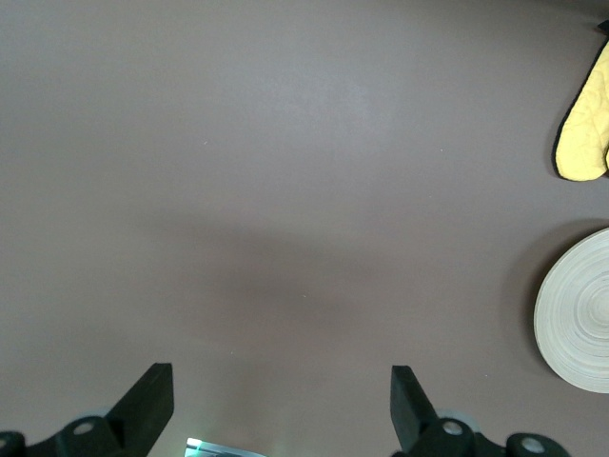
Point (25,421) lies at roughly 67.7 cm from the camera.
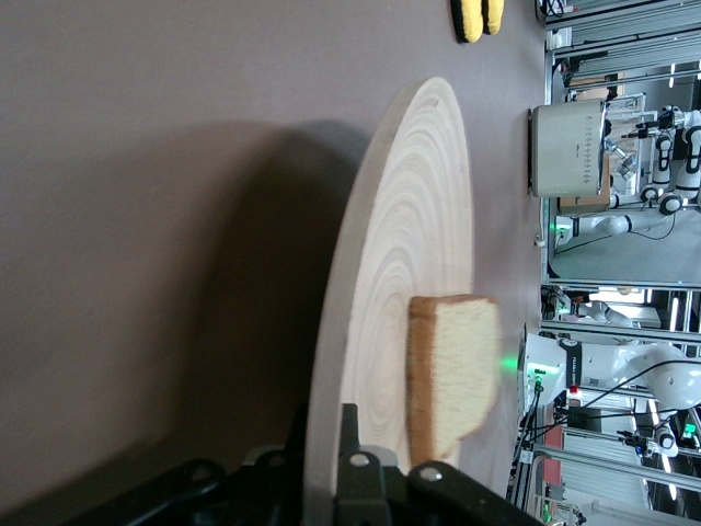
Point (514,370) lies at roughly 104.3 cm from the camera.
